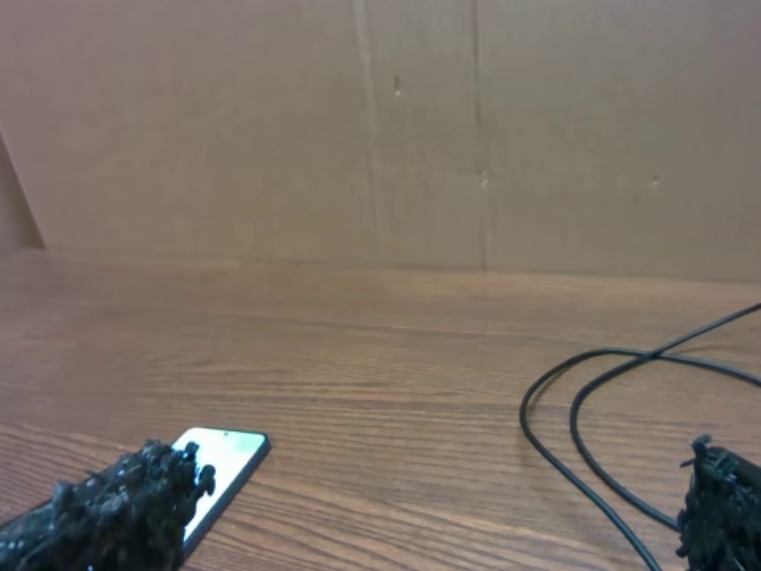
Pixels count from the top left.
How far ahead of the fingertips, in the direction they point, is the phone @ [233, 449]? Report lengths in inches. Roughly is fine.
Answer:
9 inches.
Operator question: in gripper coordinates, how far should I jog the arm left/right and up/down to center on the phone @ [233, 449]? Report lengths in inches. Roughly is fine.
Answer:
Left: 6 inches, down: 8 inches.
